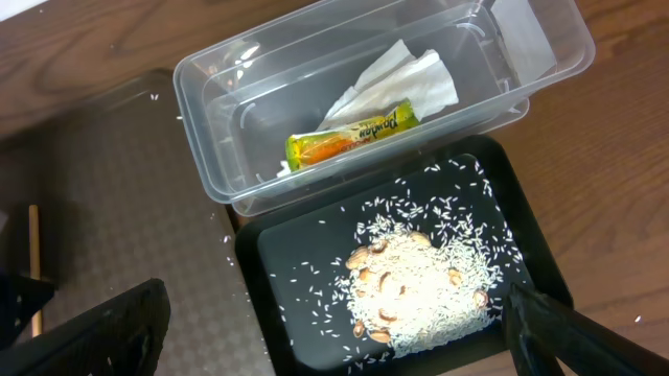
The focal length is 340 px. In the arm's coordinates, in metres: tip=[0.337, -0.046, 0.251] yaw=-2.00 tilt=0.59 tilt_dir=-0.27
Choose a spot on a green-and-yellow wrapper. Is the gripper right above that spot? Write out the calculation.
Green-and-yellow wrapper: pixel (315, 146)
Spot straight below the gripper: (357, 260)
Error right in the picture ≈ -0.040 m
Error up in the picture ≈ 0.109 m
Picture right, in the arm's axes = (cos(yaw), sin(yaw)) = (cos(-2.00), sin(-2.00)) = (-0.416, -0.909)
Picture up, in the arm's axes = (-sin(yaw), cos(yaw)) = (0.909, -0.416)
Move = error right × picture right + error up × picture up = -0.040 × (-0.416, -0.909) + 0.109 × (0.909, -0.416) = (0.116, -0.009) m
Goal = tip + move = (0.337, -0.046) + (0.116, -0.009) = (0.453, -0.055) m
Length of the move = √(0.116² + (-0.009)²) = 0.116 m
Lined up (within 0.02 m)? 0.116 ≥ 0.02, so no
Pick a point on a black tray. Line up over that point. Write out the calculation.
Black tray: pixel (286, 239)
Spot straight below the gripper: (357, 260)
Error right in the picture ≈ -0.074 m
Error up in the picture ≈ 0.020 m
Picture right, in the arm's axes = (cos(yaw), sin(yaw)) = (cos(-2.00), sin(-2.00)) = (-0.416, -0.909)
Picture up, in the arm's axes = (-sin(yaw), cos(yaw)) = (0.909, -0.416)
Move = error right × picture right + error up × picture up = -0.074 × (-0.416, -0.909) + 0.020 × (0.909, -0.416) = (0.049, 0.059) m
Goal = tip + move = (0.337, -0.046) + (0.049, 0.059) = (0.386, 0.013) m
Length of the move = √(0.049² + 0.059²) = 0.077 m
Lined up before moving (within 0.02 m)? 0.077 ≥ 0.02, so no
